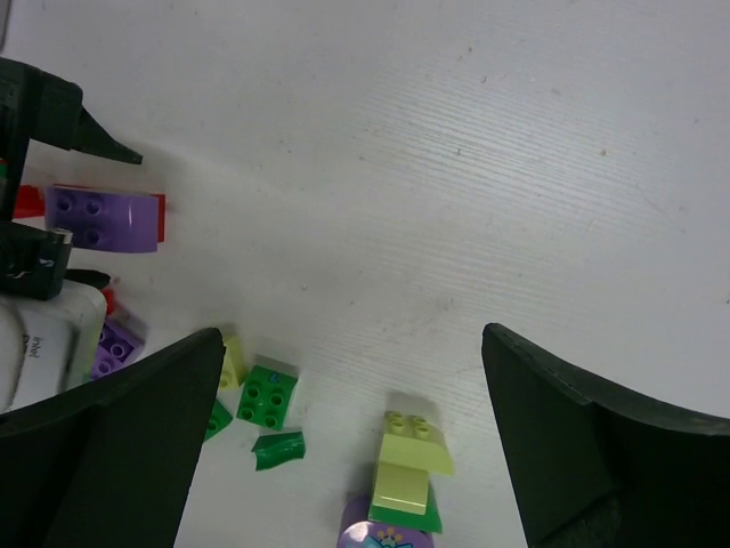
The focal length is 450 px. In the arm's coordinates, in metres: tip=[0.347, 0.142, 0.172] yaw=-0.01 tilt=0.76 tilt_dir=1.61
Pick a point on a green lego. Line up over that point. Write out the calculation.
Green lego: at (267, 388)
Going straight down, the gripper lands at: (372, 280)
Error right in the image ≈ -0.067 m
Error up in the image ≈ -0.068 m
Image right, in the arm's axes = (cos(yaw), sin(yaw)) = (cos(-0.01), sin(-0.01)) = (1.000, -0.010)
Image up, in the arm's axes = (-sin(yaw), cos(yaw)) = (0.010, 1.000)
Move = error right × image right + error up × image up = -0.067 × (1.000, -0.010) + (-0.068) × (0.010, 1.000) = (-0.068, -0.067) m
Goal = tip + move = (0.347, 0.142) + (-0.068, -0.067) = (0.279, 0.075) m
Distance to move = √((-0.068)² + (-0.067)²) = 0.095 m
Lined up before moving (within 0.02 m)? 0.095 ≥ 0.02, so no
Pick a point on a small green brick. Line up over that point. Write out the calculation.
Small green brick: at (429, 522)
Going straight down, the gripper lands at: (372, 280)
Error right in the image ≈ 0.034 m
Error up in the image ≈ -0.148 m
Image right, in the arm's axes = (cos(yaw), sin(yaw)) = (cos(-0.01), sin(-0.01)) = (1.000, -0.010)
Image up, in the arm's axes = (-sin(yaw), cos(yaw)) = (0.010, 1.000)
Move = error right × image right + error up × image up = 0.034 × (1.000, -0.010) + (-0.148) × (0.010, 1.000) = (0.033, -0.148) m
Goal = tip + move = (0.347, 0.142) + (0.033, -0.148) = (0.380, -0.006) m
Distance to move = √(0.033² + (-0.148)²) = 0.152 m
Lined up before moving (within 0.02 m)? 0.152 ≥ 0.02, so no
